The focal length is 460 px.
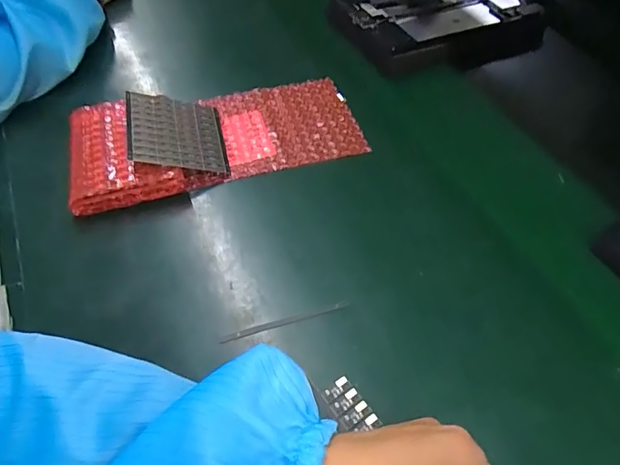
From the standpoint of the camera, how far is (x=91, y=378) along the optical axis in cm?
23.9

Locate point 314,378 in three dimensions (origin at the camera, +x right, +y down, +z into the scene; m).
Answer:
(0.003, 0.098, 0.313)

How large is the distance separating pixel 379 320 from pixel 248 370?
0.436 feet

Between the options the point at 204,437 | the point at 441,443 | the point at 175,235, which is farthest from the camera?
the point at 175,235

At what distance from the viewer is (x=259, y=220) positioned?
394 mm

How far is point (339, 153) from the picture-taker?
1.455 ft

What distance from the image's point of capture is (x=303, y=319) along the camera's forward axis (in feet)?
1.115

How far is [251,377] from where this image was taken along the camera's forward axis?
22.9cm

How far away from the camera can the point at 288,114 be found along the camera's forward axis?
475mm

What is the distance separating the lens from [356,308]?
34.4 cm

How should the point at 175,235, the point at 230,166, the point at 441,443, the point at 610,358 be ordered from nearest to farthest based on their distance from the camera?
the point at 441,443, the point at 610,358, the point at 175,235, the point at 230,166

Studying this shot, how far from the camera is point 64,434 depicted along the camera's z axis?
225 mm

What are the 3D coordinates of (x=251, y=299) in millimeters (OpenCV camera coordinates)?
(-45, 51, 350)

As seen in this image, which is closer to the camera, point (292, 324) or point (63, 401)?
point (63, 401)

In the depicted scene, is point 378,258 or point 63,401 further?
point 378,258

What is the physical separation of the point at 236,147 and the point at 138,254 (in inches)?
5.55

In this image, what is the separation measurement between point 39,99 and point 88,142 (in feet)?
0.482

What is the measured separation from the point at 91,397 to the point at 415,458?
0.162m

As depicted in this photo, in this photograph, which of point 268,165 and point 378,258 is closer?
point 378,258

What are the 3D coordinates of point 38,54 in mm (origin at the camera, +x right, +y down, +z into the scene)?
(-277, -182, 473)

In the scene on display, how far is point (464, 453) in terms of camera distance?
8.84 inches

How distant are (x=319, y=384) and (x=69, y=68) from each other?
0.431 meters

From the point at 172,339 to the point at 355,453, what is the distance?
16.7 centimetres
